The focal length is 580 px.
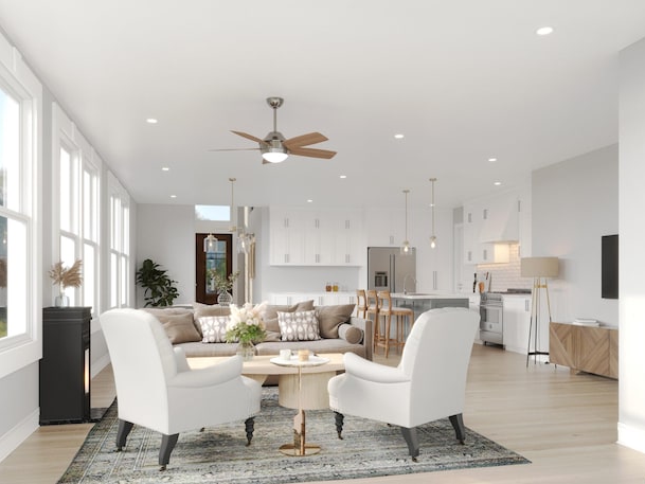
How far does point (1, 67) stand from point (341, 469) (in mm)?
3336

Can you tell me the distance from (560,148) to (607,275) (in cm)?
158

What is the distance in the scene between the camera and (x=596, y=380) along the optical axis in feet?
21.7

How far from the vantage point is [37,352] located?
4.38m

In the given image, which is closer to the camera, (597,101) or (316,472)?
(316,472)

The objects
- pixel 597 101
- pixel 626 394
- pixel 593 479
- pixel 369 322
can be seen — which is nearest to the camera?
pixel 593 479

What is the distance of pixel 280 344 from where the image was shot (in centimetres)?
625

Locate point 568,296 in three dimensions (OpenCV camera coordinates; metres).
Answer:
(3.16, 0.70, 7.51)

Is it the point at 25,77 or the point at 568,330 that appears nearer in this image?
the point at 25,77

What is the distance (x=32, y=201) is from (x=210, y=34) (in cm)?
186

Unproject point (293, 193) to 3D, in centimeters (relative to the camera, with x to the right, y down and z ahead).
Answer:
(-51, -86, 1030)

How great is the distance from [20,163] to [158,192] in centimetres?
607

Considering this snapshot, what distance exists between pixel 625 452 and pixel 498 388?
225 centimetres

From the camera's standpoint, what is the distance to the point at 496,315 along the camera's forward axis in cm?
968

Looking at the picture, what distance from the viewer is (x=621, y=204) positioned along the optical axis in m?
4.10

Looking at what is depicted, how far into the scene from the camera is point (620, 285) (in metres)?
4.15

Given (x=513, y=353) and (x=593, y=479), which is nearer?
(x=593, y=479)

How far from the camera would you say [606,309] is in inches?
269

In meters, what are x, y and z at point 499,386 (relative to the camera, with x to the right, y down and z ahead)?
(1.90, 1.55, 6.25)

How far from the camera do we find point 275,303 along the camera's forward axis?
38.8ft

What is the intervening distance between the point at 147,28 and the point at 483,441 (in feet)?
11.7

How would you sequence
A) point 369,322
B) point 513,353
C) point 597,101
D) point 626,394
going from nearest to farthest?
point 626,394, point 597,101, point 369,322, point 513,353

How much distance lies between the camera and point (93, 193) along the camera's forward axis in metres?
7.05
